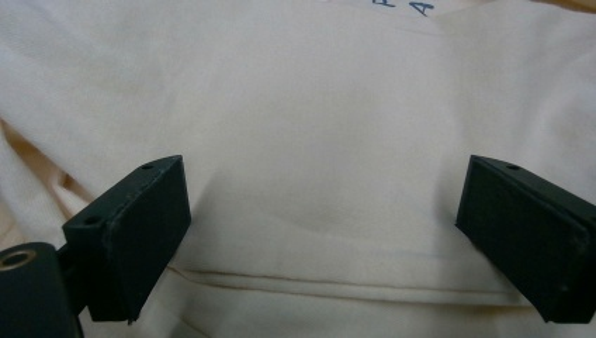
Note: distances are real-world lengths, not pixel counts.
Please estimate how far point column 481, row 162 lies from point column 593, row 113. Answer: Around 11.8 centimeters
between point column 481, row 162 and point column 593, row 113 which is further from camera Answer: Point column 593, row 113
